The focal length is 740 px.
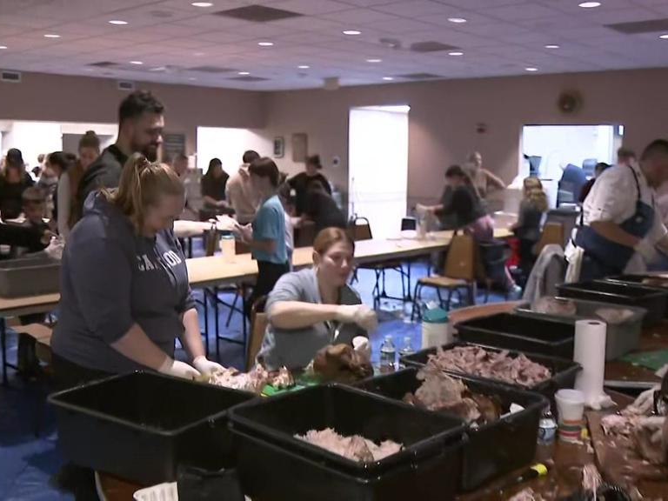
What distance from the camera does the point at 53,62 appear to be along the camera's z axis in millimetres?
9079

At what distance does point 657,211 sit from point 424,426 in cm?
303

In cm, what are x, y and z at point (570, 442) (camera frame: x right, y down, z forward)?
(57, 47, 180)

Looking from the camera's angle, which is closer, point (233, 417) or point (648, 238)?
point (233, 417)

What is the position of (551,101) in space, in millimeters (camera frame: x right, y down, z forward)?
(2924, -2010, 9965)

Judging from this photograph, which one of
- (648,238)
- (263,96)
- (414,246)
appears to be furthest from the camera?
(263,96)

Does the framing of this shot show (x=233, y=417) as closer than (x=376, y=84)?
Yes

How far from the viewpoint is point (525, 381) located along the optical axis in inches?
75.4

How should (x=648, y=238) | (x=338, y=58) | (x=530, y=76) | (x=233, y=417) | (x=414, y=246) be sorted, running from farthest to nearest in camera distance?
(x=530, y=76) > (x=338, y=58) > (x=414, y=246) > (x=648, y=238) > (x=233, y=417)

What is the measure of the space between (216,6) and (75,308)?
3.91 m

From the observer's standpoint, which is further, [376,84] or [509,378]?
[376,84]

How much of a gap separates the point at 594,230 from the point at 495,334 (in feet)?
6.19

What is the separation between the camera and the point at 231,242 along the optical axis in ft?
18.2

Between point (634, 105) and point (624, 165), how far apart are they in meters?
6.07

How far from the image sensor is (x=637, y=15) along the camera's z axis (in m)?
5.63

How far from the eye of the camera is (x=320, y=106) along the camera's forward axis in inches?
496

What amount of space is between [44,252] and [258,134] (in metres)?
9.71

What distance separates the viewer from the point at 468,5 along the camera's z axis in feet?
17.3

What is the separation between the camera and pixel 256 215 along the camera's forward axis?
181 inches

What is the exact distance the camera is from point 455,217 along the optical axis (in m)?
7.21

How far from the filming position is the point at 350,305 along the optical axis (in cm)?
266

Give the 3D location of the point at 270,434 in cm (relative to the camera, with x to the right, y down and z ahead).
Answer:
(-12, 33, 135)

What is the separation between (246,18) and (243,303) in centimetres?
226
